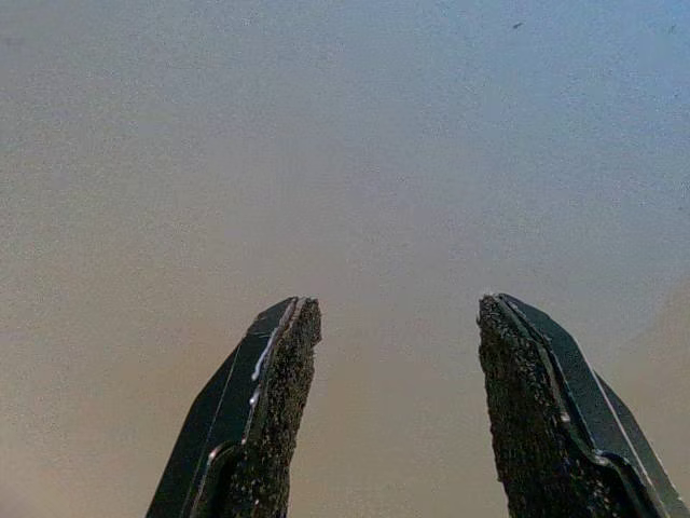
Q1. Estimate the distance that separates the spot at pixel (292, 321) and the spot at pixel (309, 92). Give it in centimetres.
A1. 13.9

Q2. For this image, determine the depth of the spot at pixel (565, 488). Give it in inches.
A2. 2.6

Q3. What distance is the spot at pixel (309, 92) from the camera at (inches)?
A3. 7.8

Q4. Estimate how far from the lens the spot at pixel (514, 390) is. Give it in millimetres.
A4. 85

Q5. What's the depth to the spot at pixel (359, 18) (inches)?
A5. 7.0

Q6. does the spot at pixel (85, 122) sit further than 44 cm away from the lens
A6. Nope.

